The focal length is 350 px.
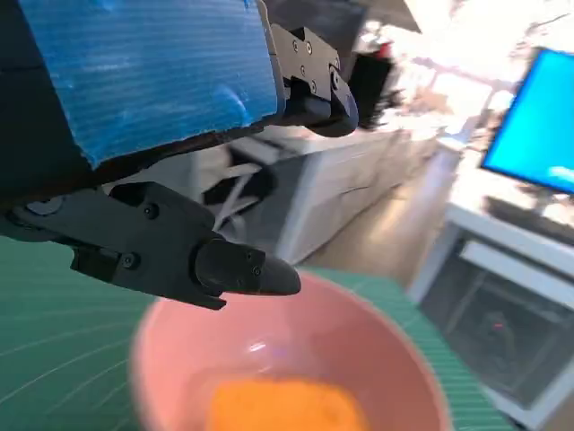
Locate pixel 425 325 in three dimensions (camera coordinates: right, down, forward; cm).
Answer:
(19.3, 14.9, 48.5)

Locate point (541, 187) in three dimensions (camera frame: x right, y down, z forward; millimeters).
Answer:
(766, -92, 1045)

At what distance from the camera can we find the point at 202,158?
1.042 metres

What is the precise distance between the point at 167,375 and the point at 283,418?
3.18 inches

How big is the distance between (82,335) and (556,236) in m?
1.189

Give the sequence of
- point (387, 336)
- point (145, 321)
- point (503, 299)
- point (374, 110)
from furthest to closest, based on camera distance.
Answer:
point (374, 110), point (503, 299), point (387, 336), point (145, 321)

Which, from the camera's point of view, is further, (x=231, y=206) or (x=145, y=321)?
(x=231, y=206)

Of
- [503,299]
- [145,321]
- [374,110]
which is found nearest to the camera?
[145,321]

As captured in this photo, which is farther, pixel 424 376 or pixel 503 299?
pixel 503 299

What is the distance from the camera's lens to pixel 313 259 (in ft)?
5.835

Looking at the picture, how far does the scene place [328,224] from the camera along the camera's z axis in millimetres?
1895

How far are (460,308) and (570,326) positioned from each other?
0.286 m

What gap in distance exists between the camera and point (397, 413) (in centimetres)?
25.0

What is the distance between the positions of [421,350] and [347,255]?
1.464 metres

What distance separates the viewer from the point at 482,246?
1.014 m

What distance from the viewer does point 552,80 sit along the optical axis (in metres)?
0.965

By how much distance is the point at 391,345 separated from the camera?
0.285 m

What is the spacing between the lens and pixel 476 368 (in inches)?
45.63

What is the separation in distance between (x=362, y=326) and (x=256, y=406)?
0.379 ft

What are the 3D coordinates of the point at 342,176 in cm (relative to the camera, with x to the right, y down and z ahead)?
(27.5, -20.2, 172.5)

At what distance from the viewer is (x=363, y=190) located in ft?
7.167

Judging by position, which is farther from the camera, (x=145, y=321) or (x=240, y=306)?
(x=240, y=306)

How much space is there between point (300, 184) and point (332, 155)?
0.614 feet
